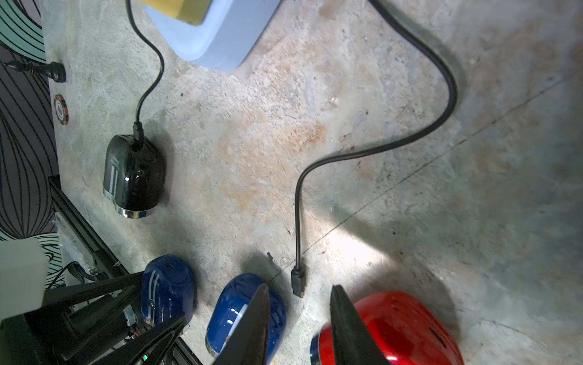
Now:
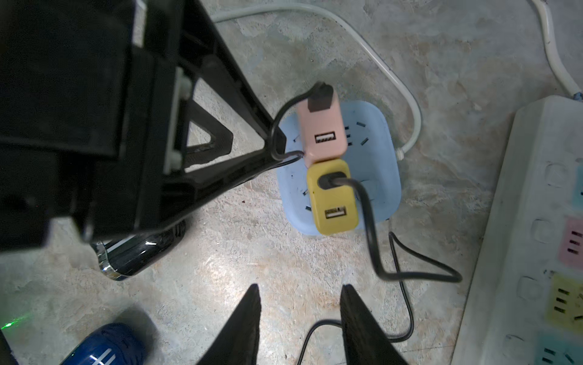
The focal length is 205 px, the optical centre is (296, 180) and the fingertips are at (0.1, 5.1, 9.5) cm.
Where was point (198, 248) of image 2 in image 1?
[179, 167]
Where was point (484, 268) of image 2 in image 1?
out of view
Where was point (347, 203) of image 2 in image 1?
out of view
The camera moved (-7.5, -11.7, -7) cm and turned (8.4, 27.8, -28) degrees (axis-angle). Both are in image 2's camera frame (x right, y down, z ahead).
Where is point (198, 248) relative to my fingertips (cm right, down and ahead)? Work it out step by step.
In image 1: (179, 167)
Lens distortion: small
Without the rotation = (179, 167) rotated by (-8.4, -27.8, 28) degrees = (17, 83)
Parallax in x = 17 - 198 = -181 px
Pixels from centre = 17 - 296 = -279 px
Depth = (focal length * move right - pixels from centre * move ahead) / parallax = (205 * (-7.5) - (-279) * (-7)) / (-181) = (-1537.5 - 1953) / (-181) = -3490.5 / (-181) = 19.3 cm
Right of the camera ~ -9.2 cm
Down from the camera ~ 6.0 cm
From the fingertips = (right, down, depth) - fingertips = (-9.2, 6.0, 19.3) - (0.1, 5.1, 9.5) = (-9.3, 0.9, 9.8) cm
Would the fingertips close on that exact spot? no
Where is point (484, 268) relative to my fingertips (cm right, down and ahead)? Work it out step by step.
In image 1: out of view, so can't triangulate
Depth by eye ~ 16.8 cm
Right of the camera ~ 15.4 cm
Down from the camera ~ 6.7 cm
From the fingertips = (right, down, depth) - fingertips = (15.4, 6.7, 16.8) - (0.1, 5.1, 9.5) = (15.3, 1.6, 7.3) cm
Would the fingertips close on that exact spot? no
